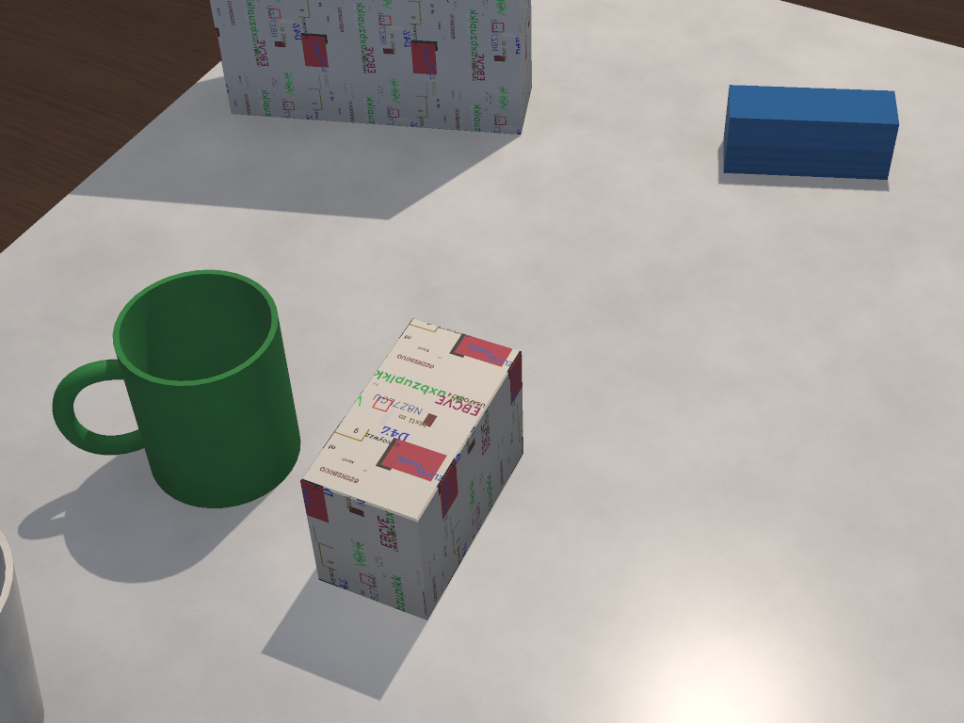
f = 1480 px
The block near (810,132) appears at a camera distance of 87.4 cm.
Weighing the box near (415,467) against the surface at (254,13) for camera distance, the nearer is the box near (415,467).
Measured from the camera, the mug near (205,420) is 68.7 cm away.
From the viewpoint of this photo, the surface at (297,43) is 91.1 cm away.
